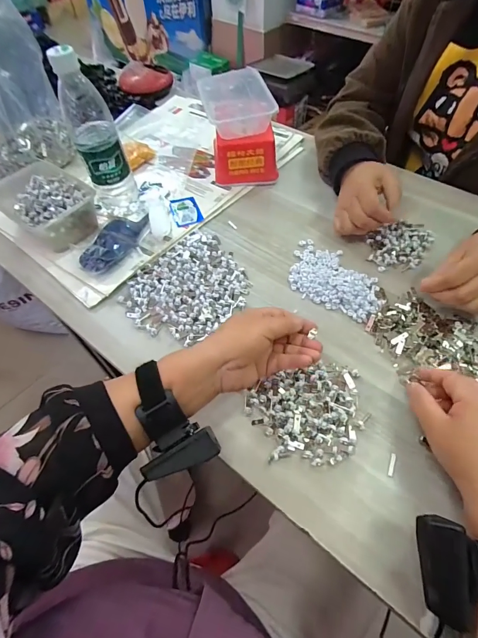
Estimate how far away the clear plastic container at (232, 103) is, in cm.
58.8
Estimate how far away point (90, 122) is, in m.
0.46
